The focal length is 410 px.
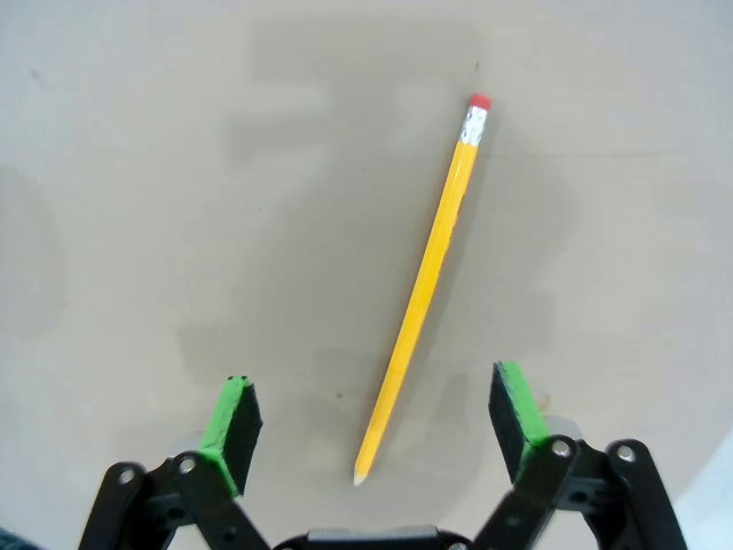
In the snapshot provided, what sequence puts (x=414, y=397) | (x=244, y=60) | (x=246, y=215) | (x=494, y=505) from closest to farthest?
(x=244, y=60), (x=246, y=215), (x=414, y=397), (x=494, y=505)

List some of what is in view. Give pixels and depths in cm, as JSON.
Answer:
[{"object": "orange pencil-like pen", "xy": [426, 284], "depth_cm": 15.3}]

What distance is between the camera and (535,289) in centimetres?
16.1

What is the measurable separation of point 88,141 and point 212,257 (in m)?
0.066

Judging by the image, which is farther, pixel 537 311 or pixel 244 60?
pixel 537 311

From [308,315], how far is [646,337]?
0.559 ft

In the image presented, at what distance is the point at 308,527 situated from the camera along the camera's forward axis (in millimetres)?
222

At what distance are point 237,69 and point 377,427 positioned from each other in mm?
157

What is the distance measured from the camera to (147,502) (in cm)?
8.0

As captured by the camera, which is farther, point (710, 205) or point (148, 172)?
point (710, 205)

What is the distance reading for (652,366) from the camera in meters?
0.191

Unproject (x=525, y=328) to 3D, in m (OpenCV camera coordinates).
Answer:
(0.068, 0.019, 0.170)

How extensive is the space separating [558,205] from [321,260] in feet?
0.305

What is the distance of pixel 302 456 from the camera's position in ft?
0.628

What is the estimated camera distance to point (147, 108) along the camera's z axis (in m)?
0.119

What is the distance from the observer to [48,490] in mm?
202

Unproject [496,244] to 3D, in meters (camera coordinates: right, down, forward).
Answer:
(0.049, -0.015, 0.152)

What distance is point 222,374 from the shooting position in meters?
0.166
